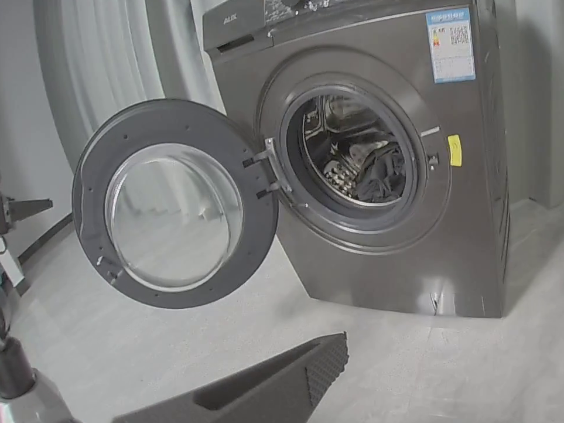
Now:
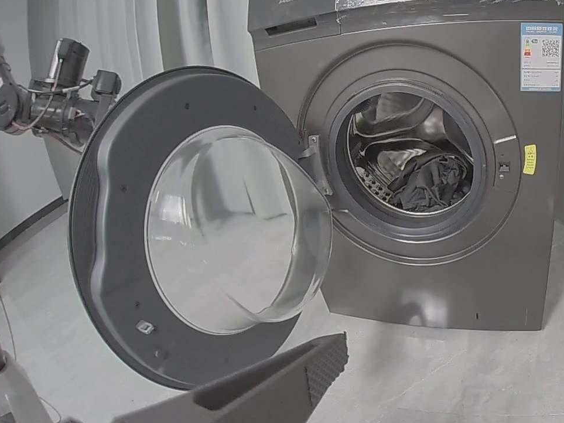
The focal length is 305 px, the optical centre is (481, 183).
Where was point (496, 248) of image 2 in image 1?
[440, 237]
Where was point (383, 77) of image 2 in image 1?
[315, 81]
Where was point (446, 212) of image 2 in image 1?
[396, 203]
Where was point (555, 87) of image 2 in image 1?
[469, 75]
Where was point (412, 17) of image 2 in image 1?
[330, 22]
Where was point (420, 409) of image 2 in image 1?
[376, 390]
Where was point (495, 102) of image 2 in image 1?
[414, 95]
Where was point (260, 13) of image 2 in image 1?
[211, 33]
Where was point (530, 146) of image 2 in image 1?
[454, 137]
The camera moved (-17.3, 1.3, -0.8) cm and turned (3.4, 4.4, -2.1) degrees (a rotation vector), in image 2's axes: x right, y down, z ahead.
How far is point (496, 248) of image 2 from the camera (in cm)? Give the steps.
In image 1: (440, 237)
Lens distortion: small
With the camera's turn undone = (440, 237) rotated by (-3.4, -4.4, 2.1) degrees = (413, 255)
Shift in x = 413 - 496 = -83 px
Pixels from centre = 413 - 481 = -68 px
Depth = (focal length * move right - pixels from centre * move ahead) / shift = (305 * (-17.3) - (-68) * (-0.8)) / (-83) = (-5276.5 - 54.4) / (-83) = -5330.9 / (-83) = 64.2 cm
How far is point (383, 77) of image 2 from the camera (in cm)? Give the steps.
In image 1: (315, 81)
Lens distortion: too large to triangulate
Estimated depth ≈ 51.1 cm
